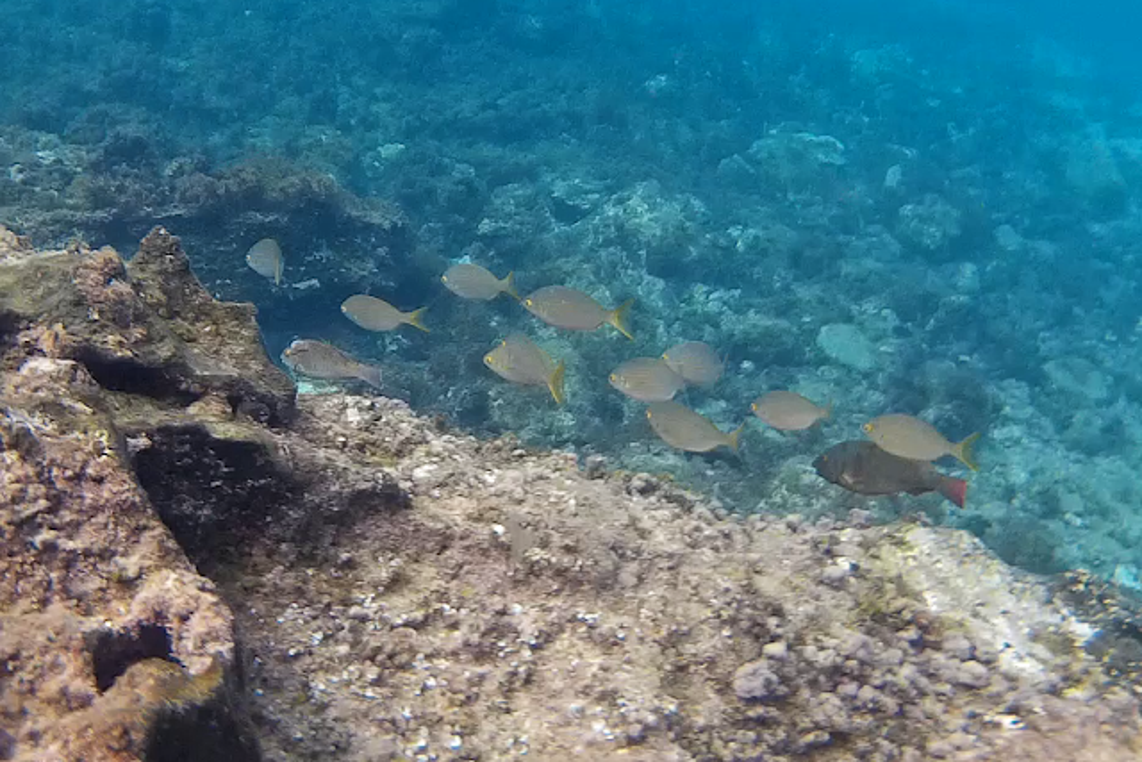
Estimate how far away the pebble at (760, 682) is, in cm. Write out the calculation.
Endpoints: (731, 685), (782, 686)
Real size ≈ 17.2 cm
Size in the image = sqrt((782 - 731)^2 + (686 - 685)^2) = 51 px
Focal length ≈ 720 px
Distance = focal length * real size / size in the image = 720 * 17.2 / 51 = 242.8 cm
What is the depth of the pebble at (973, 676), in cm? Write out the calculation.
Endpoints: (954, 675), (989, 675)
Real size ≈ 12.8 cm
Size in the image = 989 - 954 = 35 px
Distance = focal length * real size / size in the image = 720 * 12.8 / 35 = 263.3 cm
